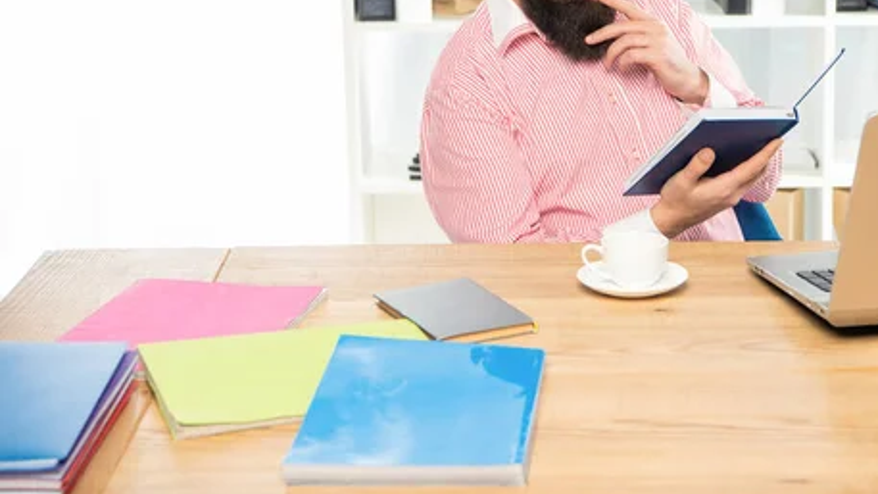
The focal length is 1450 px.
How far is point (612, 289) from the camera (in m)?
1.782
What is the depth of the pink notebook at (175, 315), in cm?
170.4
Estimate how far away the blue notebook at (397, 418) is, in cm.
138.3
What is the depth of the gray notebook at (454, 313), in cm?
168.2
